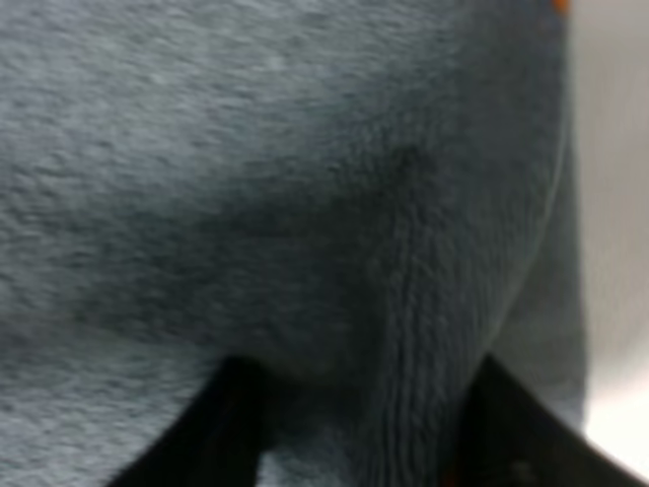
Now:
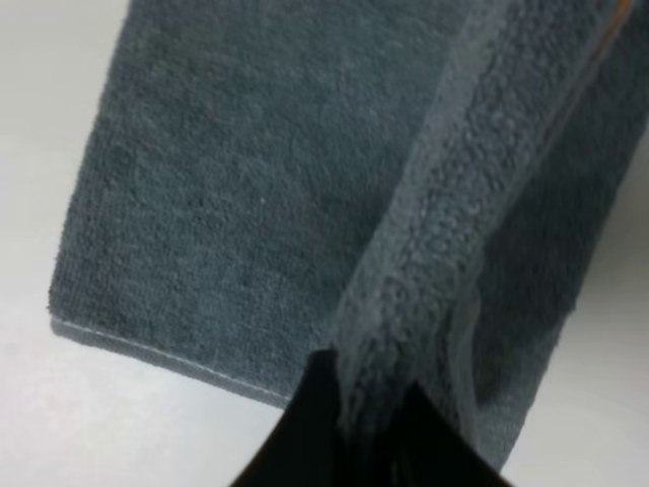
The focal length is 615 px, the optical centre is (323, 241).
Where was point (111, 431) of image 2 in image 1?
out of view
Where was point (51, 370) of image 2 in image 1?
out of view
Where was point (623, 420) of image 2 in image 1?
out of view
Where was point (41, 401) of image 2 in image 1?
out of view
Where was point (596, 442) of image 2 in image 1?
out of view
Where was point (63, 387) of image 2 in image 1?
out of view
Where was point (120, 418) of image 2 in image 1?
out of view
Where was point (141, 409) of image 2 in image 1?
out of view
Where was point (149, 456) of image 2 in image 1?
out of view
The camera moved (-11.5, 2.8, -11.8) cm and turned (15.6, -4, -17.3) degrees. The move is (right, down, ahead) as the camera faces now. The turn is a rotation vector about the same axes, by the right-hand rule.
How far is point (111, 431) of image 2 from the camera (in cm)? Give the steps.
Same point in image 1: out of view, so can't triangulate
Depth ≈ 24.1 cm
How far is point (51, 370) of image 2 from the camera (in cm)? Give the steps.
Same point in image 1: out of view, so can't triangulate
Depth ≈ 24.0 cm
